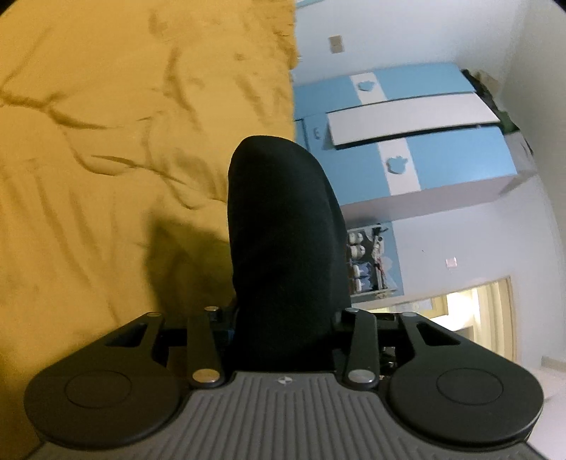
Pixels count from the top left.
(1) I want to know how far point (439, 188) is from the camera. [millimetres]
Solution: 1443 mm
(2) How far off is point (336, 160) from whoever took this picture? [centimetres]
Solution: 169.9 cm
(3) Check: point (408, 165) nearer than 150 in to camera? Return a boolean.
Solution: true
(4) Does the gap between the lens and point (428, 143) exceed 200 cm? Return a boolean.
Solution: false
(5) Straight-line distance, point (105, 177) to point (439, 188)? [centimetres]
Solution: 173.1 cm
